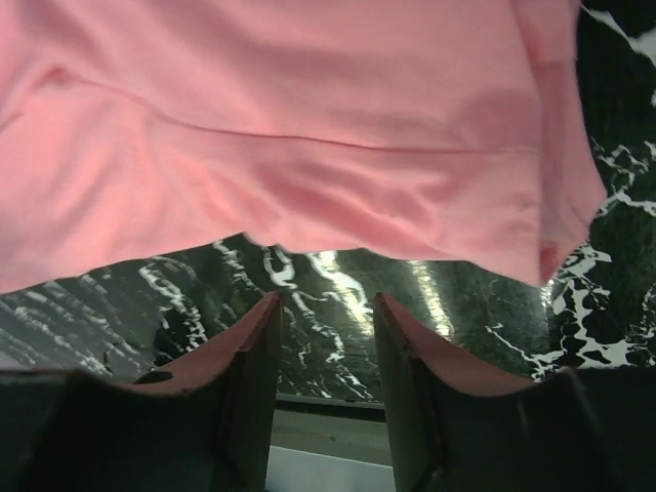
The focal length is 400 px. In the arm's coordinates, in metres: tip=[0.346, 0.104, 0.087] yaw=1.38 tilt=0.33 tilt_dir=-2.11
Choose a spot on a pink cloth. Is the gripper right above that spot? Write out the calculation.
Pink cloth: pixel (411, 130)
Where the gripper would land: (368, 202)
Gap right in the image ~ 0.016 m
Gap up in the image ~ 0.040 m
Image right, in the arm's axes = (cos(yaw), sin(yaw)) = (cos(1.38), sin(1.38)) = (0.190, 0.982)
Image up, in the arm's axes = (-sin(yaw), cos(yaw)) = (-0.982, 0.190)
Move = gap right * image right + gap up * image up = 0.016 * (0.190, 0.982) + 0.040 * (-0.982, 0.190) = (-0.036, 0.023) m
New position = tip + move = (0.346, 0.104) + (-0.036, 0.023) = (0.310, 0.127) m
Length of the move = sqrt((-0.036)**2 + 0.023**2) = 0.043 m
Lined up (within 0.02 m)? 0.043 >= 0.02, so no
